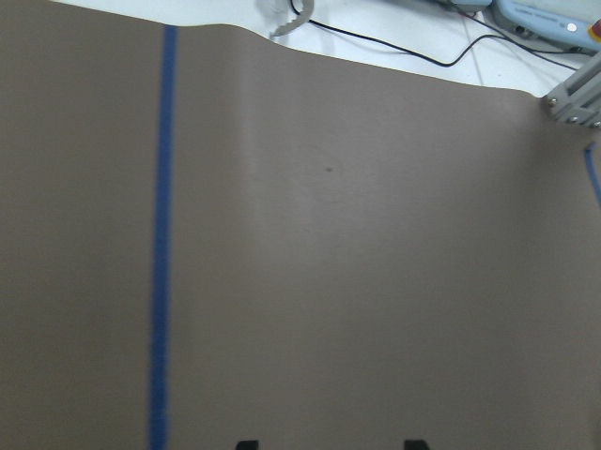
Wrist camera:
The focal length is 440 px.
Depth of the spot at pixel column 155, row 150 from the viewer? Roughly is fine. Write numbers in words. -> Two hundred ninety-eight millimetres
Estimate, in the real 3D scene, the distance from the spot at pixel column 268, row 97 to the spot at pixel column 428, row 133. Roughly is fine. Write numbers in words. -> One hundred forty-four millimetres
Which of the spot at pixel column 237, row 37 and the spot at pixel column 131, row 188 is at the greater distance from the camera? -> The spot at pixel column 237, row 37
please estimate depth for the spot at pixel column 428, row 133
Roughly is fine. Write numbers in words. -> Three hundred eighty-two millimetres
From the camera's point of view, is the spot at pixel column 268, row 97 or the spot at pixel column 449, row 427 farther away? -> The spot at pixel column 268, row 97
